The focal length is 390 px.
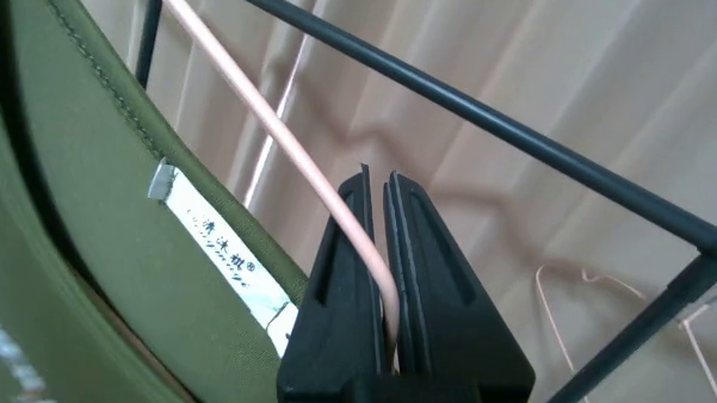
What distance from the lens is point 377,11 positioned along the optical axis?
52.1 centimetres

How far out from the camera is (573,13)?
0.44m

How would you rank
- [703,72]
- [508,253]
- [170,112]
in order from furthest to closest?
1. [170,112]
2. [508,253]
3. [703,72]

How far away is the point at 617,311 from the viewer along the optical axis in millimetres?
540

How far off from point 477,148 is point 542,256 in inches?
7.02

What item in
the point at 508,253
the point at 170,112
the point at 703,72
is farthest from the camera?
the point at 170,112

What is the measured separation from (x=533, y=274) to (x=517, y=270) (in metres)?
0.02

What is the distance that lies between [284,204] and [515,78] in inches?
17.10

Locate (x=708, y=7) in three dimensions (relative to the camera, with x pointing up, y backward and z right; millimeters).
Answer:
(197, -399, 354)

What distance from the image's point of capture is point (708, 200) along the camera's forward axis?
1.477 feet

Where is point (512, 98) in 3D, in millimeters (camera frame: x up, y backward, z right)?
(131, -498, 196)

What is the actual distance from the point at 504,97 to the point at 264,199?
0.46 meters

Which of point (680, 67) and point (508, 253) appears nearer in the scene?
point (680, 67)

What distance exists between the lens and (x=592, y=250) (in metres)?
0.52

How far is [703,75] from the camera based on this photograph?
1.370 feet

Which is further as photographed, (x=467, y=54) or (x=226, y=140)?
(x=226, y=140)

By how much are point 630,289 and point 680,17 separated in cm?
33.0

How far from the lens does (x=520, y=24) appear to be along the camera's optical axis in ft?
1.53

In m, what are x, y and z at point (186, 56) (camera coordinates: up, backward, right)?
(0.259, -0.692, -0.307)

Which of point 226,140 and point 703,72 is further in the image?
point 226,140

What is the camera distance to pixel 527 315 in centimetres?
58.6

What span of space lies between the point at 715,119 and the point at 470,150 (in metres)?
0.26

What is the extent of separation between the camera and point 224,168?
0.73 m
